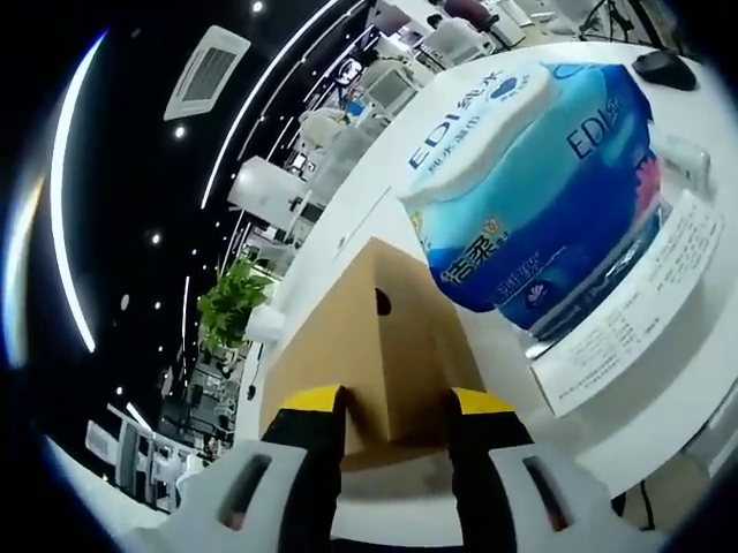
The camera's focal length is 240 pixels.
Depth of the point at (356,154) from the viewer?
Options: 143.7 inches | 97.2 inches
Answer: 97.2 inches
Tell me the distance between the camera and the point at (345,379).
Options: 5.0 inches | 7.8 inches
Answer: 5.0 inches
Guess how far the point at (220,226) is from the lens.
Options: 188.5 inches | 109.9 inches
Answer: 188.5 inches
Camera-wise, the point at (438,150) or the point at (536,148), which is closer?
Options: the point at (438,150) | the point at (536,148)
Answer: the point at (536,148)
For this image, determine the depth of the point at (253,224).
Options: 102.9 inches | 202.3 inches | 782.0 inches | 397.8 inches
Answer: 202.3 inches
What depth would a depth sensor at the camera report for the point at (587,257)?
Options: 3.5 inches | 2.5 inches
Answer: 3.5 inches
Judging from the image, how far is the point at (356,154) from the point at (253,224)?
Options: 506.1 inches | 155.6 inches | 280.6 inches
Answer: 155.6 inches
